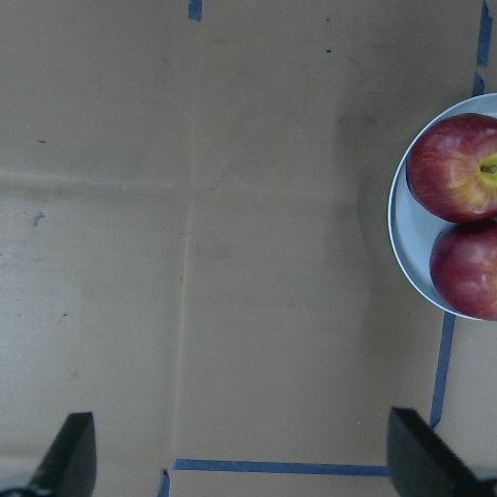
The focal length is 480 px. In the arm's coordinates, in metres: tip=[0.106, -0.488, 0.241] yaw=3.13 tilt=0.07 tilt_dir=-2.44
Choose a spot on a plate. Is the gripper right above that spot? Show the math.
Plate: at (415, 228)
Spot straight below the gripper: (203, 302)
Gap right in the picture ≈ 0.176 m
Gap up in the picture ≈ 0.059 m
Picture right, in the arm's axes = (cos(yaw), sin(yaw)) = (cos(3.13), sin(3.13)) = (-1.000, 0.012)
Picture up, in the arm's axes = (-sin(yaw), cos(yaw)) = (-0.012, -1.000)
Move = gap right × picture right + gap up × picture up = 0.176 × (-1.000, 0.012) + 0.059 × (-0.012, -1.000) = (-0.177, -0.057) m
Target = tip + move = (0.106, -0.488) + (-0.177, -0.057) = (-0.071, -0.545) m
Length of the move = √((-0.177)² + (-0.057)²) = 0.186 m
Lined up (within 0.02 m)? 0.186 ≥ 0.02, so no
